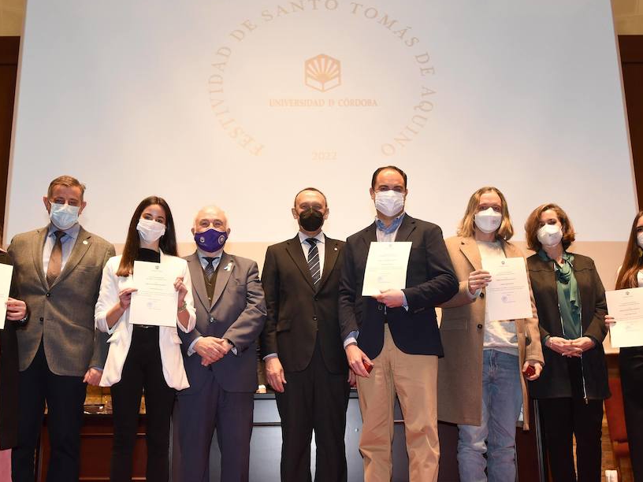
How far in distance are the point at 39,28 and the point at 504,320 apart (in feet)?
13.6

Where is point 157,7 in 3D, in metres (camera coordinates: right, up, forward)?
(-1.19, 1.70, 5.57)

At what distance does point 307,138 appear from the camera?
5.29 metres

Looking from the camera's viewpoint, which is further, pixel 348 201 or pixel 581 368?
pixel 348 201

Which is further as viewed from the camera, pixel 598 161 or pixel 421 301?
pixel 598 161

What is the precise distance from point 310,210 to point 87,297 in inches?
40.5

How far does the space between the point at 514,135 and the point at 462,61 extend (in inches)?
26.3

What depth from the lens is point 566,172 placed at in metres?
5.26

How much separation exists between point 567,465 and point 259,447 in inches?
55.4

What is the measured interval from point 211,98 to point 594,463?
3.55 metres

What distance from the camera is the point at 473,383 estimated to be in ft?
10.0

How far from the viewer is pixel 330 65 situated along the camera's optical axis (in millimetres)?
5477

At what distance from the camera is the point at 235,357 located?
3152 millimetres

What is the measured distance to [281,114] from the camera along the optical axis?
5361 millimetres

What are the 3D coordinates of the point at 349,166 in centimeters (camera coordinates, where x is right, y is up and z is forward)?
(20, 51, 523)

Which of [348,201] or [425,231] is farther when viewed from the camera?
[348,201]

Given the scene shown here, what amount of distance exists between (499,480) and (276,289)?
4.15 ft

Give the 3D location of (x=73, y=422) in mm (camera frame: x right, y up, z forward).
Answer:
(-1004, -736, 2982)

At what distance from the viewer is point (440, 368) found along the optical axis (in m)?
3.18

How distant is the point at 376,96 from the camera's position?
5398 millimetres

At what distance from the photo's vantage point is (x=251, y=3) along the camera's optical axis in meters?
5.62
